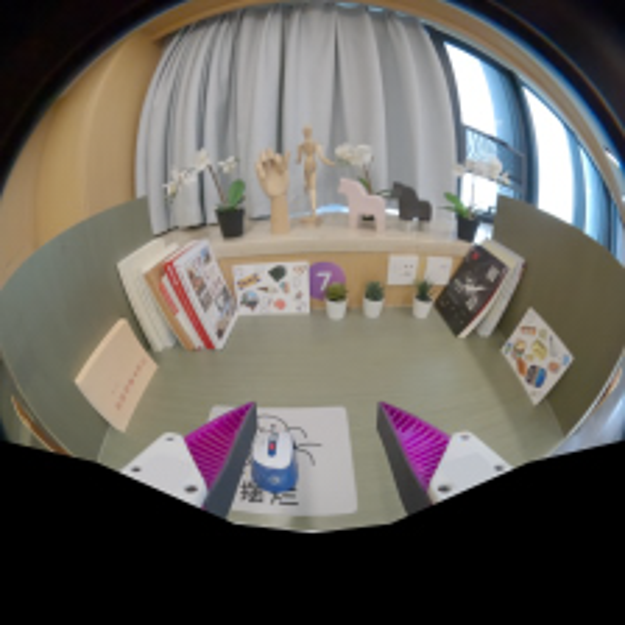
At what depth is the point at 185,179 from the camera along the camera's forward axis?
0.527 m

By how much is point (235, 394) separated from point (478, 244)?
0.748 meters

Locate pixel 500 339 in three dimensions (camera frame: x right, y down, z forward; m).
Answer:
(0.548, 0.080, 0.551)

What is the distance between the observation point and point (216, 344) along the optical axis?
0.562 meters

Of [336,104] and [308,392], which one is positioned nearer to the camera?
[308,392]

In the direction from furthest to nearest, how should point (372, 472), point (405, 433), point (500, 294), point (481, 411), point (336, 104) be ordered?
1. point (336, 104)
2. point (500, 294)
3. point (481, 411)
4. point (372, 472)
5. point (405, 433)

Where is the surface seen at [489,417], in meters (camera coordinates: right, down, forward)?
(0.356, 0.213, 0.357)

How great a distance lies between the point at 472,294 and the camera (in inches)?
22.04

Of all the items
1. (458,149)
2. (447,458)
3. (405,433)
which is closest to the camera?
(447,458)

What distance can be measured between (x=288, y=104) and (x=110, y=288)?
0.862 metres

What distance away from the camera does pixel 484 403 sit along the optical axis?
39.0cm

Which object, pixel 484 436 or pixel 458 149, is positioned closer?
pixel 484 436

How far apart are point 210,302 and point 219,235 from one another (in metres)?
0.268

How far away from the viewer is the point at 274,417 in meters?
0.409

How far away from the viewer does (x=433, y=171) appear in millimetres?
816

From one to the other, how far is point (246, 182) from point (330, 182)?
346mm

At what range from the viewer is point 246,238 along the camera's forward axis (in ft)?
2.141

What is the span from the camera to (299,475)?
0.313 meters

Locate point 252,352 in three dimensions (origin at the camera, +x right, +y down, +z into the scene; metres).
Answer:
(-0.144, 0.098, 0.564)

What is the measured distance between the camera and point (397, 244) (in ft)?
2.028

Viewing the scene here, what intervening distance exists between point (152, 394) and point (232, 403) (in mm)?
207

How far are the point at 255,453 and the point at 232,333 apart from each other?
1.213 feet

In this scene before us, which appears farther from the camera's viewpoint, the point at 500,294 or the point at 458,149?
the point at 458,149
